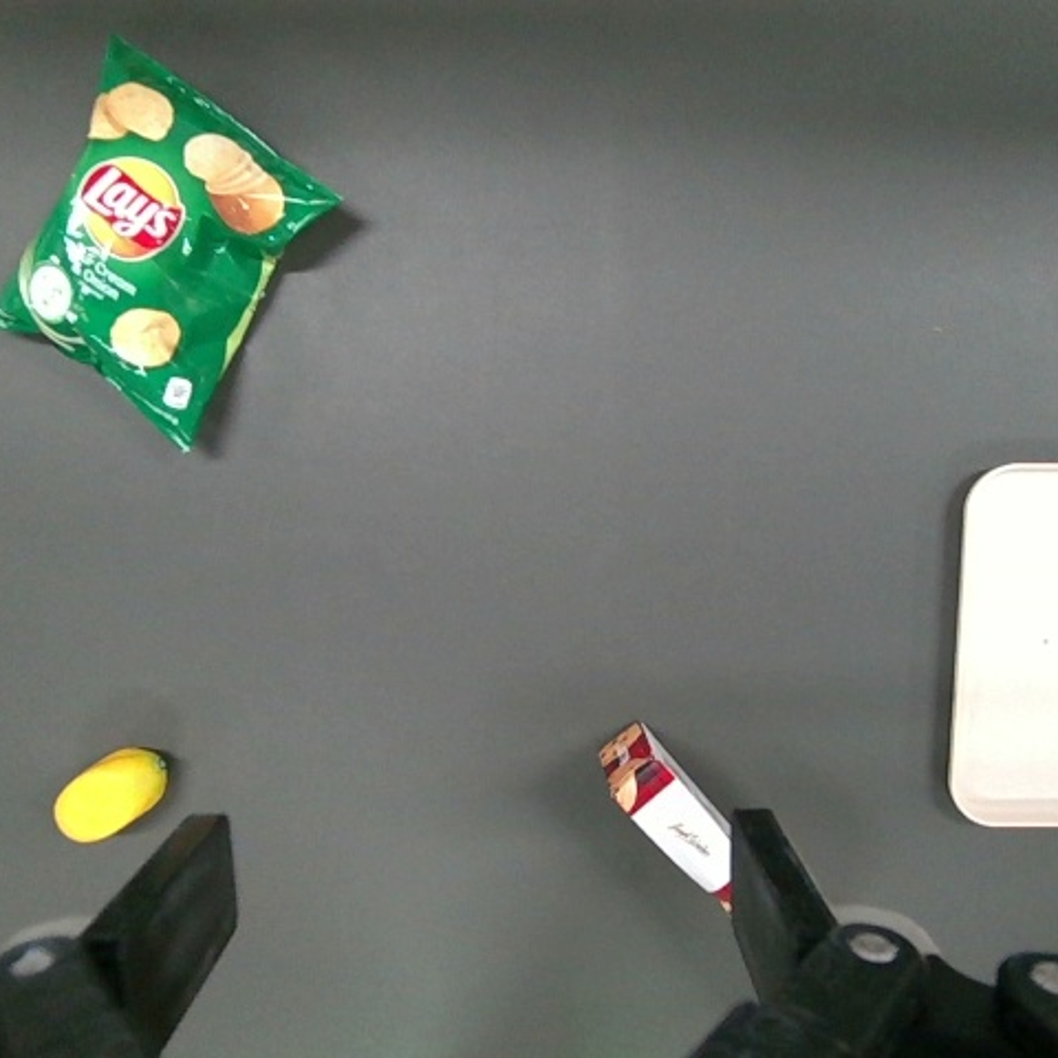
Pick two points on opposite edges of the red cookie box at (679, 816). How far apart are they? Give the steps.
Physical size ≈ 4.7 cm
Opposite edges: (650, 841), (705, 796)
Size in the image = sqrt((705 - 650)^2 + (841 - 796)^2) = 71 px
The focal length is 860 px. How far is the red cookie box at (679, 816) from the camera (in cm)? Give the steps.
Depth = focal length * physical size / size in the image = 860 * 4.7 / 71 = 56.9 cm
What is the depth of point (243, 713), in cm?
62.7
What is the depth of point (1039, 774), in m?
0.63
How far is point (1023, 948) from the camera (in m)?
0.64
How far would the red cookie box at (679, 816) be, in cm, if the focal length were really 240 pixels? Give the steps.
Depth = focal length * physical size / size in the image = 240 * 4.7 / 71 = 15.9 cm
